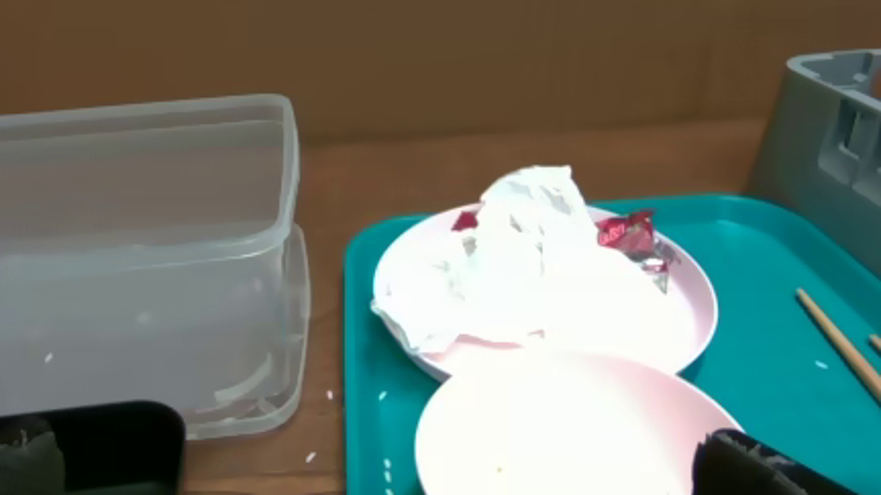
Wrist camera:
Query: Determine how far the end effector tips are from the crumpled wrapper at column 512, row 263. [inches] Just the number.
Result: 11.0
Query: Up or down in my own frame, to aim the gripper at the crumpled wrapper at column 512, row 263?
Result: down
